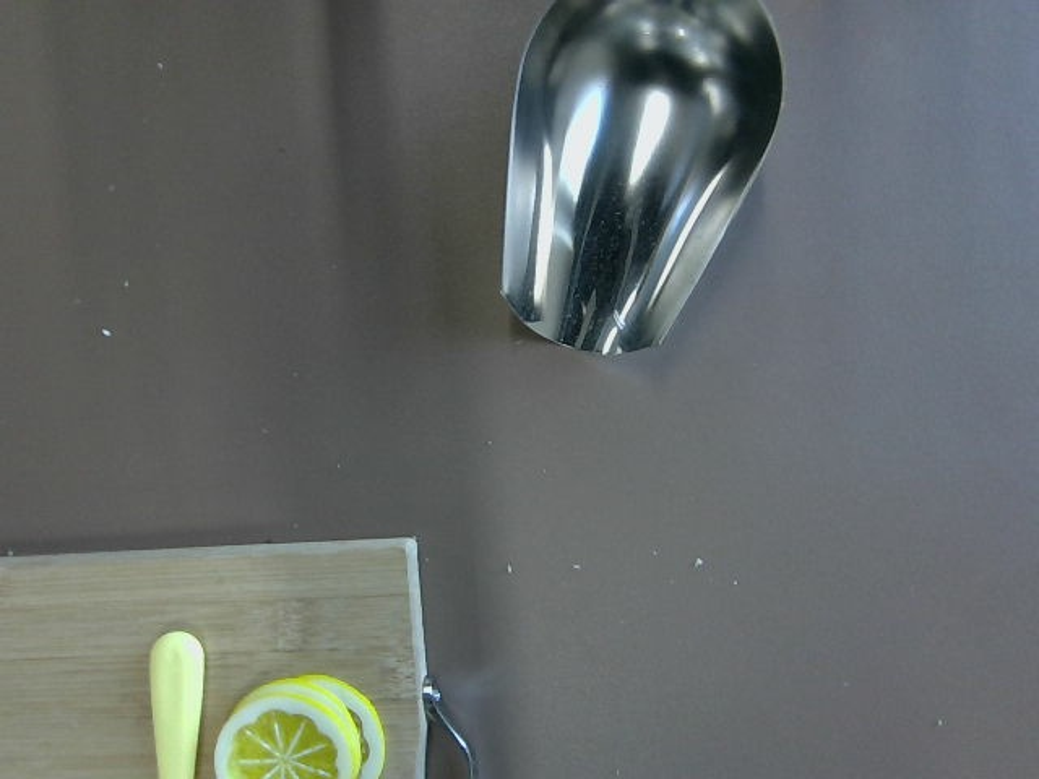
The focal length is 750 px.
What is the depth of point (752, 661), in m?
0.32
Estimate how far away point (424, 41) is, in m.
0.32
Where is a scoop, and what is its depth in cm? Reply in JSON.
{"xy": [638, 169], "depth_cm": 29.1}
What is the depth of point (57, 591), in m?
0.32
